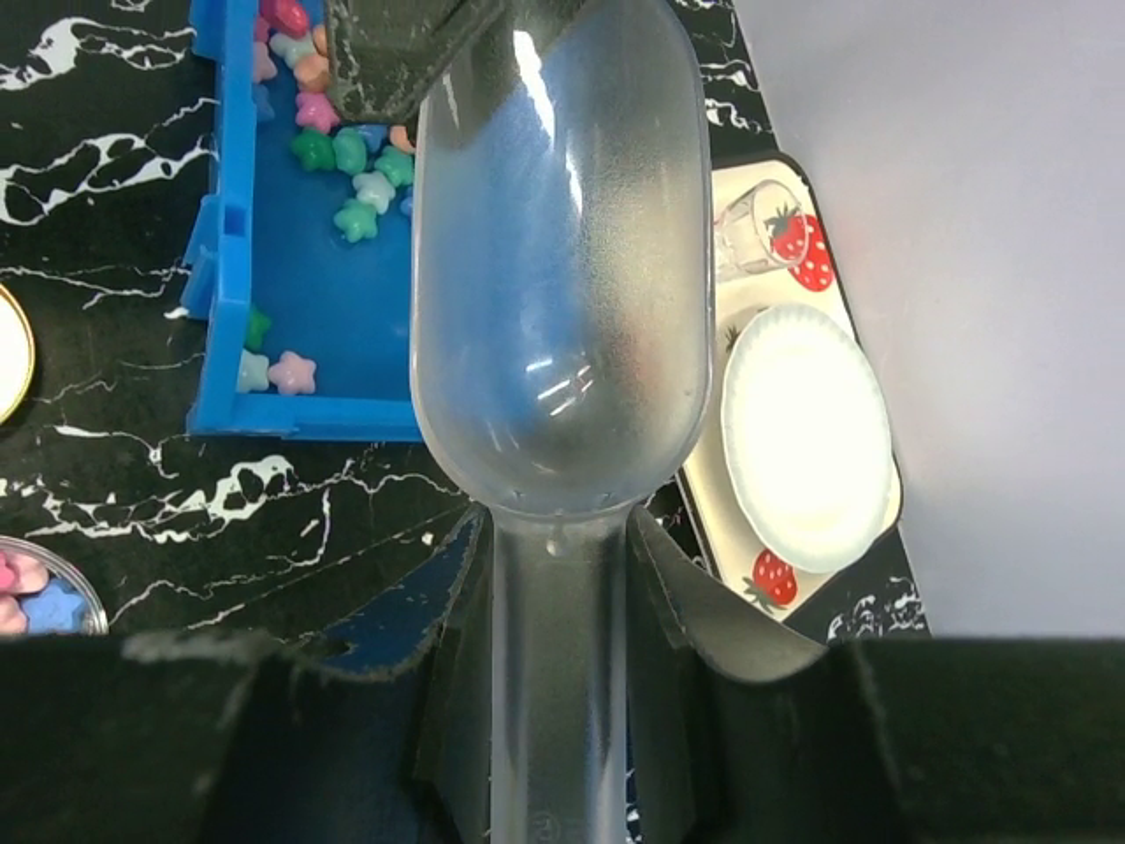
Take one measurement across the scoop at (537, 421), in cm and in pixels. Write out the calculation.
True size ≈ 5.5 cm
Opposite edges: (419, 421), (702, 421)
Apparent size = 702 - 419 = 283 px
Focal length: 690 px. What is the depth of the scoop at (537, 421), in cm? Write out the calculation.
Distance = focal length · true size / apparent size = 690 · 5.5 / 283 = 13.4 cm
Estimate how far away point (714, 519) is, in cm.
50.5
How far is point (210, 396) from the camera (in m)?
0.267
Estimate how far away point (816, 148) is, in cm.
60.8
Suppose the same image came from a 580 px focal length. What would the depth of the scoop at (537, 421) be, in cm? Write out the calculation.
Distance = focal length · true size / apparent size = 580 · 5.5 / 283 = 11.3 cm
